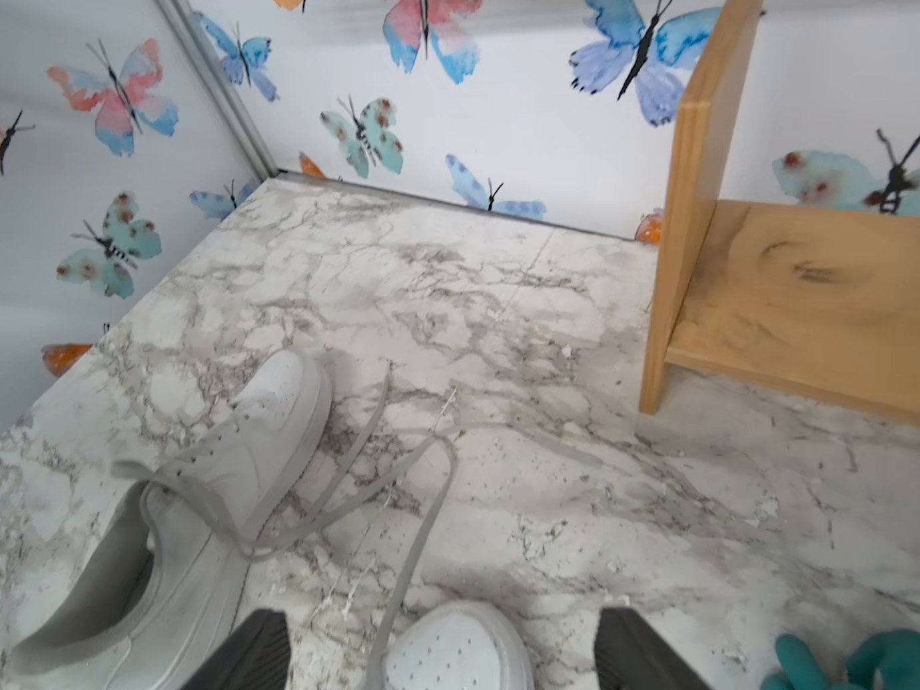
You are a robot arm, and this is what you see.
If a crop box centered on the shoe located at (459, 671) were slid until it was centered on the white sneaker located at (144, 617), would it slide left or right?
left
If I want to set a napkin beside the white sneaker on the side away from the shoe, which side of the white sneaker is that in the image, left or right?
left
